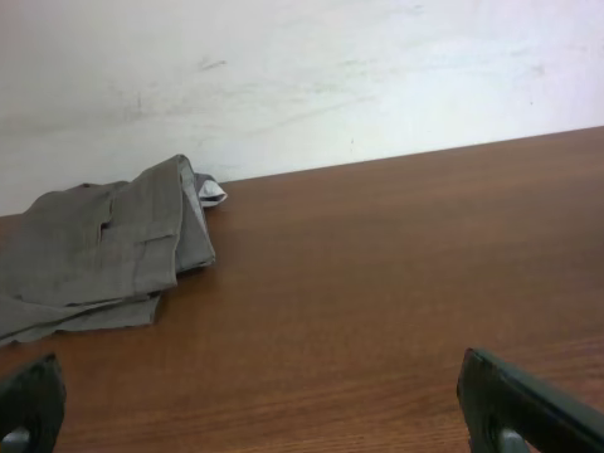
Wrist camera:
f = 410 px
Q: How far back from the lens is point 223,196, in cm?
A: 55.1 centimetres
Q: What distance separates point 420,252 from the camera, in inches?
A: 16.5 inches
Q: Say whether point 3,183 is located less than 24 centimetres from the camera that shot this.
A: No
